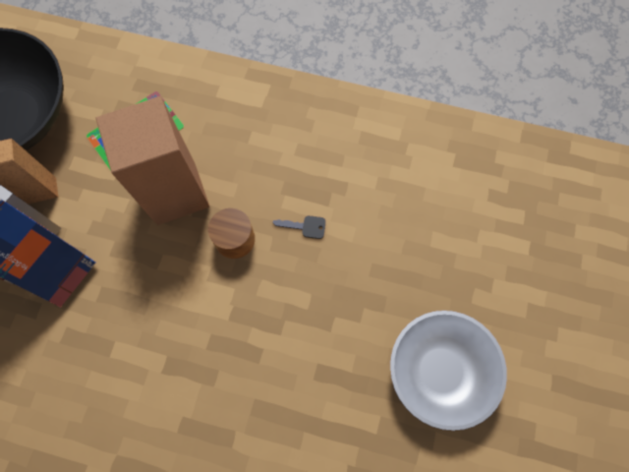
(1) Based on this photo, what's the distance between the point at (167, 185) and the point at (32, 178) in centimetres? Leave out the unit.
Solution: 13.4
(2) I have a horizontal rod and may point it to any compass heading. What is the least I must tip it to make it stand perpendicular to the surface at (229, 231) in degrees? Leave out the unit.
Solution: 90
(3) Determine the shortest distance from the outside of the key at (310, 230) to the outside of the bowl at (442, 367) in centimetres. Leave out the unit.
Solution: 11.6
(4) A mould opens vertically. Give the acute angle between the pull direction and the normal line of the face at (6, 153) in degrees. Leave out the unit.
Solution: 1
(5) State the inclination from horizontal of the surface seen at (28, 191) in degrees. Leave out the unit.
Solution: 90
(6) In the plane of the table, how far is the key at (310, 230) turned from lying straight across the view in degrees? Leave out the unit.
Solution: 8
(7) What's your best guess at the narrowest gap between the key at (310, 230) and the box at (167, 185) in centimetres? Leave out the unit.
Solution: 6.4
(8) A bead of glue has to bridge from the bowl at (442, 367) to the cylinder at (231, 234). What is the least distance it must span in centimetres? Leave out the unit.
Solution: 15.6
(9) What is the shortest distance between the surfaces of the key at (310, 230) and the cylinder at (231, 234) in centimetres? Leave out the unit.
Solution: 2.0
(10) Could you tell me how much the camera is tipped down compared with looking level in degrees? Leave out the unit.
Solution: 72
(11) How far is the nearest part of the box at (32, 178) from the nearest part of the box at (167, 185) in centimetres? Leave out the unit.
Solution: 8.4
